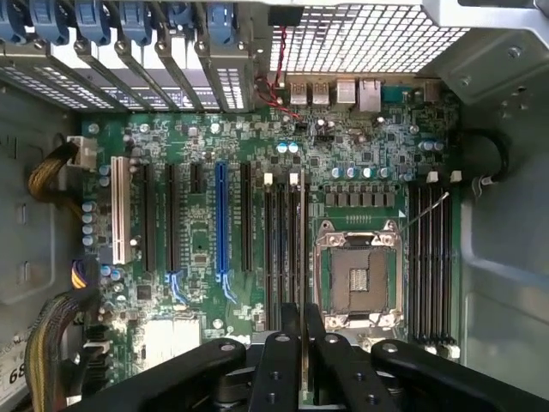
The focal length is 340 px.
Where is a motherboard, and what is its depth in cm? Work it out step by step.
Location: (221, 218)
Edges: (85, 250), (458, 216)
Size in pixels = sqrt((458 - 85)^2 + (250 - 216)^2) = 375 px
True size: about 32.1 cm
Distance = focal length * true size / size in pixels = 340 * 32.1 / 375 = 29.1 cm
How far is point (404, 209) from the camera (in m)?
0.293
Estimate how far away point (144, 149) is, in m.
0.282
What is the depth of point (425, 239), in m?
0.292
